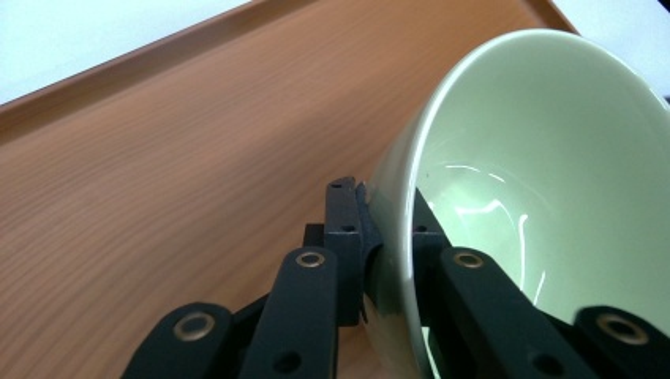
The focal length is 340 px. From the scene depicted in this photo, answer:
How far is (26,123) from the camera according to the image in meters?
0.134

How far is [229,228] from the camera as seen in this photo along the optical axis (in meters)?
0.149

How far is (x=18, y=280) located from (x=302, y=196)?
11.0 centimetres

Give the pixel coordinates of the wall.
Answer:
[395, 237]

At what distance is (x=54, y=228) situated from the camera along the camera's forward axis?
0.130m

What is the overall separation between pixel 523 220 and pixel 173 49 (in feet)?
0.602

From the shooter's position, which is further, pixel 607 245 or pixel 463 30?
pixel 463 30

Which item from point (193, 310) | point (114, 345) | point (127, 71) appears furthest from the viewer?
point (127, 71)

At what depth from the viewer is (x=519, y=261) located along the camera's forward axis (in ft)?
0.539

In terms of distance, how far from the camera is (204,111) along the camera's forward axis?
0.160 metres

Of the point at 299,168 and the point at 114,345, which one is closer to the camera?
the point at 114,345

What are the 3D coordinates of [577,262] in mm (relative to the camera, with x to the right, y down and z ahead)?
(107, 32, 151)

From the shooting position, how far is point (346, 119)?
0.182 m

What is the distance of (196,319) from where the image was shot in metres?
0.059

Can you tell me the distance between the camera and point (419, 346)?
2.73 inches

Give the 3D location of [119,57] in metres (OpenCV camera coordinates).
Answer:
(-0.091, -0.056, 0.144)

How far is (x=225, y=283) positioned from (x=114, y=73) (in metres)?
0.101
